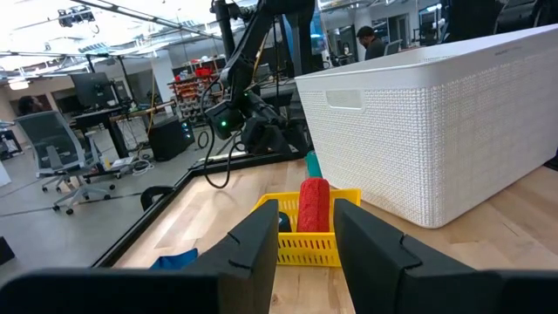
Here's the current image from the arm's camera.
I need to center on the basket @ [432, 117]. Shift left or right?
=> Right.
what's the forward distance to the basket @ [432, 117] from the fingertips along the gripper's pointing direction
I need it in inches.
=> 8.1 inches.
